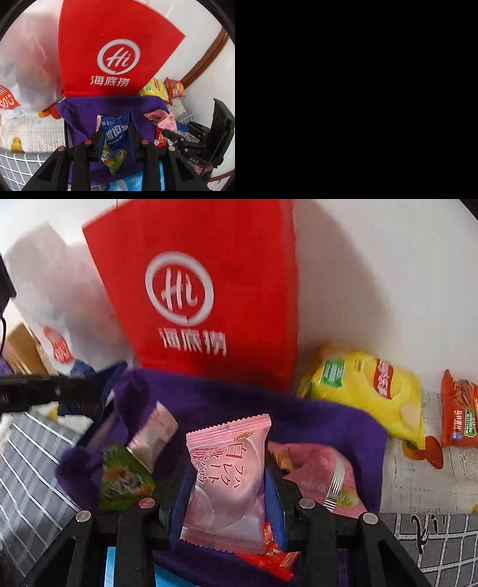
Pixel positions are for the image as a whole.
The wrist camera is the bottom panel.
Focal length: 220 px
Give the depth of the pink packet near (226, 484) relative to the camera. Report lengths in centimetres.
9.6 centimetres
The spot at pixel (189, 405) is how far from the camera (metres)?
0.279 metres
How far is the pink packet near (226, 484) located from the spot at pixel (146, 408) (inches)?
9.1 inches
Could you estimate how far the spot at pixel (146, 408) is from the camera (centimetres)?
28.8 centimetres
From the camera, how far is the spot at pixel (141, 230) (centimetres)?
15.1 centimetres
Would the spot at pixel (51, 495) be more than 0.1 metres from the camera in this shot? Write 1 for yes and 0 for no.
1
